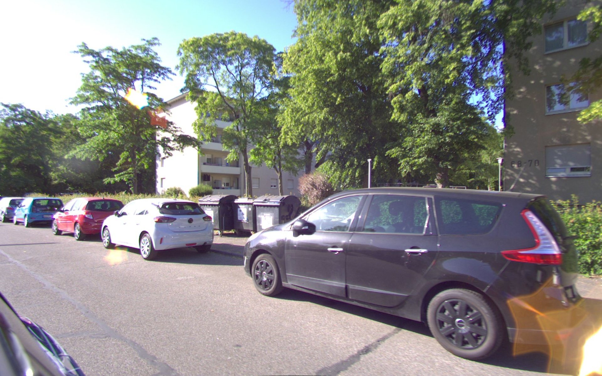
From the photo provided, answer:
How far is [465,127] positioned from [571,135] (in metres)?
6.86

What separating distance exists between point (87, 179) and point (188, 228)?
44.2 metres

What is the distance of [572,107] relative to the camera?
1394 cm

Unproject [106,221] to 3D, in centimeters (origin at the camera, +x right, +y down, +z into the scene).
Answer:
(-554, 97, 911)

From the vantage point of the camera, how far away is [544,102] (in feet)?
47.0

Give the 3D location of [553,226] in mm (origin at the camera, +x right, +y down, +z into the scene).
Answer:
(2240, 334, 2724)

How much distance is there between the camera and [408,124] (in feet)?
39.8

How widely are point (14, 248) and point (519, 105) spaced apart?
20.5 metres

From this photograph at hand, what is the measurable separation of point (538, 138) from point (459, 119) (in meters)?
6.24

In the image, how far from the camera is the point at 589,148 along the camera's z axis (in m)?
13.3

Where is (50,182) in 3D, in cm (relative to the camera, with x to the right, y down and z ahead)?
(-3853, -70, 4895)

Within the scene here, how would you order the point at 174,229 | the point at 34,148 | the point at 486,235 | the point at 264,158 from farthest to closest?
1. the point at 34,148
2. the point at 264,158
3. the point at 174,229
4. the point at 486,235

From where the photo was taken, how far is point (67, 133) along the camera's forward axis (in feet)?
161

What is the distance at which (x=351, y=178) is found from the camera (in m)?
14.3

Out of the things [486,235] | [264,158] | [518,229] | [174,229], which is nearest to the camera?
[518,229]

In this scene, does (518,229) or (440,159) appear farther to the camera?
(440,159)

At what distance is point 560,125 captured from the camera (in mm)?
13858

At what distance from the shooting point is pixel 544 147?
14.2 metres

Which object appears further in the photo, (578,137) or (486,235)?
(578,137)

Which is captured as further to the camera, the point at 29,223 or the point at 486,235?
the point at 29,223

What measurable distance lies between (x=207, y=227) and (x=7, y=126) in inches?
1821

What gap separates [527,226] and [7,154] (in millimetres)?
51947

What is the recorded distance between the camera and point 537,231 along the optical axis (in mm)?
2727
